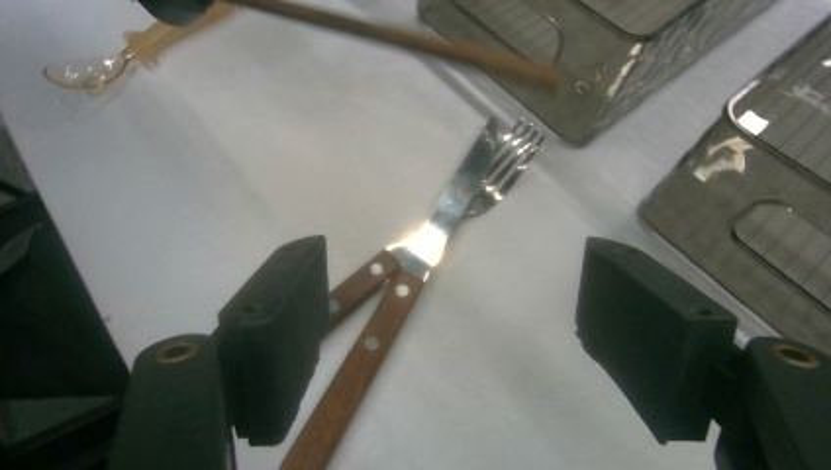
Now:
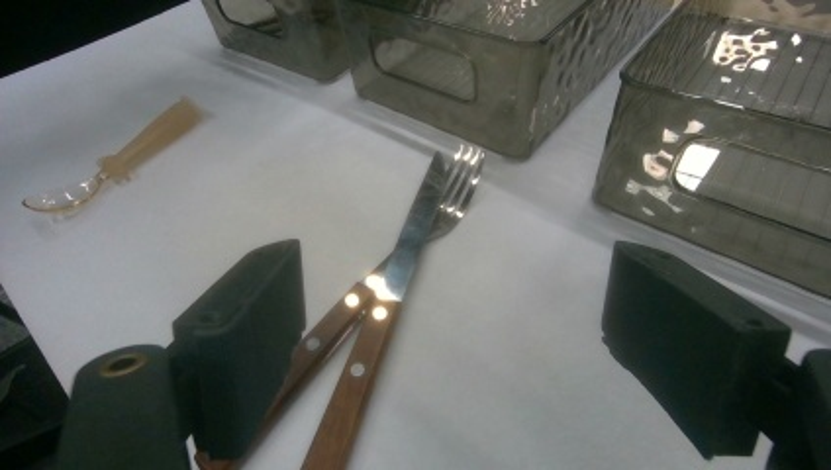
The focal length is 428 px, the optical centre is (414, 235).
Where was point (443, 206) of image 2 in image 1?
[484, 183]
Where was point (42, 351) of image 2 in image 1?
[67, 245]
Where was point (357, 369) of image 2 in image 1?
[372, 342]
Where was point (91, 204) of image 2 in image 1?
[115, 85]
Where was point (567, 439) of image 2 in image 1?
[549, 448]
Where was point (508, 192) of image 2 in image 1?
[555, 181]
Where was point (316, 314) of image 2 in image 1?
[339, 274]
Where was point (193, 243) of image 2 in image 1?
[221, 160]
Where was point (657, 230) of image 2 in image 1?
[693, 262]
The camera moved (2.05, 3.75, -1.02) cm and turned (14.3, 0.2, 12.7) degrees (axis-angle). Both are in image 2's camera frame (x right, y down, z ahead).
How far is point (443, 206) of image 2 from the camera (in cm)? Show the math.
Match in image 1: (484, 183)
Lens distortion: small
Without the rotation = (484, 183) rotated by (-14.3, -0.2, -12.7) degrees = (481, 276)
Disparity in y = 276 - 206 = 70 px
Pixels from centre = 276 - 235 = 41 px
Depth = (focal length * move down - pixels from centre * move ahead) / disparity = (428 * 3.75 - 41 * (-1.02)) / 70 = (1605 - (-41.82)) / 70 = 1646.82 / 70 = 23.5 cm
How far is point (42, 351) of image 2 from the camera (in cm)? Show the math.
Match in image 1: (67, 245)
Lens distortion: small
Without the rotation = (67, 245) rotated by (-14.3, -0.2, -12.7) degrees = (66, 437)
Disparity in y = 437 - 351 = 86 px
Pixels from centre = 437 - 235 = 202 px
Depth = (focal length * move down - pixels from centre * move ahead) / disparity = (428 * 3.75 - 202 * (-1.02)) / 86 = (1605 - (-206.04)) / 86 = 1811.04 / 86 = 21.1 cm
